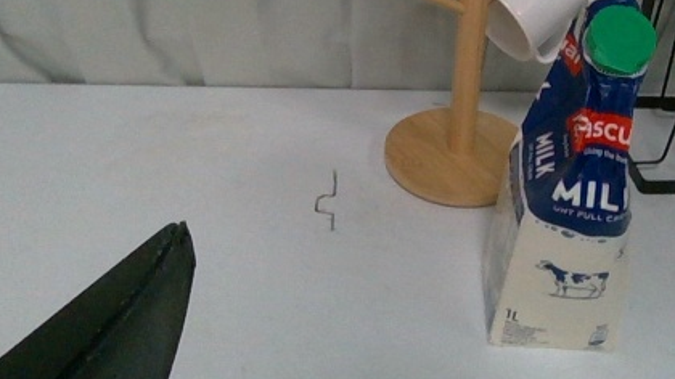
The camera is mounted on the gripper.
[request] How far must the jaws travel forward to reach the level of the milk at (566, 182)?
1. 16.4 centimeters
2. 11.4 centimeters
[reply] 1
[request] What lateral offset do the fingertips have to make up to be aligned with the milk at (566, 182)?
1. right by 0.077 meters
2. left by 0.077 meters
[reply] 1
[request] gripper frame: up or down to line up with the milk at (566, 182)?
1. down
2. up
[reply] 1
